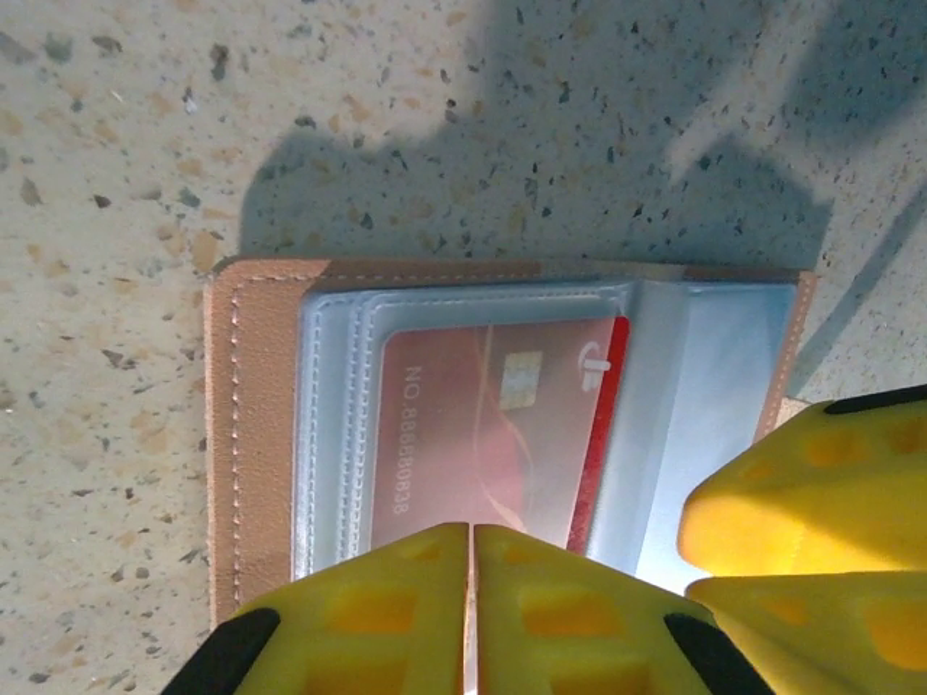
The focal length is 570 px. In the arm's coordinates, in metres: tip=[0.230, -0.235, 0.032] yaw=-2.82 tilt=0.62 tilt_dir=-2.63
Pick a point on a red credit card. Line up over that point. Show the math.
Red credit card: pixel (485, 436)
Spot straight below the gripper: (429, 511)
Offset right in the picture ≈ 0.012 m
Offset up in the picture ≈ 0.012 m
Picture right, in the arm's axes = (cos(yaw), sin(yaw)) = (cos(-2.82), sin(-2.82)) = (-0.949, -0.316)
Picture up, in the arm's axes = (-sin(yaw), cos(yaw)) = (0.316, -0.949)
Move = offset right × picture right + offset up × picture up = 0.012 × (-0.949, -0.316) + 0.012 × (0.316, -0.949) = (-0.008, -0.015) m
Target = tip + move = (0.230, -0.235) + (-0.008, -0.015) = (0.222, -0.250) m
Length of the move = √((-0.008)² + (-0.015)²) = 0.017 m
Already lined up (within 0.02 m)? 0.017 < 0.02, so yes
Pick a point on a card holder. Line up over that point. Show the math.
Card holder: pixel (254, 436)
Spot straight below the gripper: (429, 511)
Offset right in the picture ≈ -0.027 m
Offset up in the picture ≈ 0.021 m
Picture right, in the arm's axes = (cos(yaw), sin(yaw)) = (cos(-2.82), sin(-2.82)) = (-0.949, -0.316)
Picture up, in the arm's axes = (-sin(yaw), cos(yaw)) = (0.316, -0.949)
Move = offset right × picture right + offset up × picture up = -0.027 × (-0.949, -0.316) + 0.021 × (0.316, -0.949) = (0.032, -0.011) m
Target = tip + move = (0.230, -0.235) + (0.032, -0.011) = (0.262, -0.246) m
Length of the move = √(0.032² + (-0.011)²) = 0.034 m
Already lined up (within 0.02 m)? 0.034 ≥ 0.02, so no
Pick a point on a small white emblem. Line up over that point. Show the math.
Small white emblem: pixel (594, 369)
Spot straight below the gripper: (429, 511)
Offset right in the picture ≈ 0.040 m
Offset up in the picture ≈ 0.019 m
Picture right, in the arm's axes = (cos(yaw), sin(yaw)) = (cos(-2.82), sin(-2.82)) = (-0.949, -0.316)
Picture up, in the arm's axes = (-sin(yaw), cos(yaw)) = (0.316, -0.949)
Move = offset right × picture right + offset up × picture up = 0.040 × (-0.949, -0.316) + 0.019 × (0.316, -0.949) = (-0.032, -0.031) m
Target = tip + move = (0.230, -0.235) + (-0.032, -0.031) = (0.198, -0.266) m
Length of the move = √((-0.032)² + (-0.031)²) = 0.045 m
Already lined up (within 0.02 m)? 0.045 ≥ 0.02, so no
